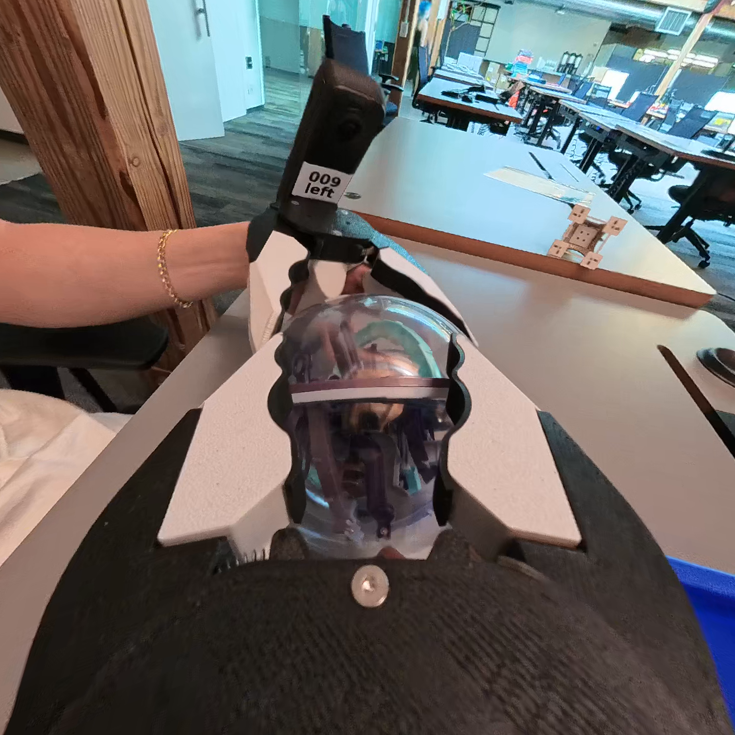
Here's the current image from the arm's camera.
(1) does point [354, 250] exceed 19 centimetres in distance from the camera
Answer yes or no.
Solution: yes
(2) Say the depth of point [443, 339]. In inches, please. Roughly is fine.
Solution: Around 6 inches.
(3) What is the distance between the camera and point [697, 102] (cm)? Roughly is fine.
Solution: Close to 419 centimetres.
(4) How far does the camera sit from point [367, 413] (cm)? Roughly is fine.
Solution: 14 centimetres, roughly.
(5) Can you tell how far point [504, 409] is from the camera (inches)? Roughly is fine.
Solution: It's 4 inches away.
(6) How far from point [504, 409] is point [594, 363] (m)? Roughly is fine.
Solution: It's about 0.42 metres.
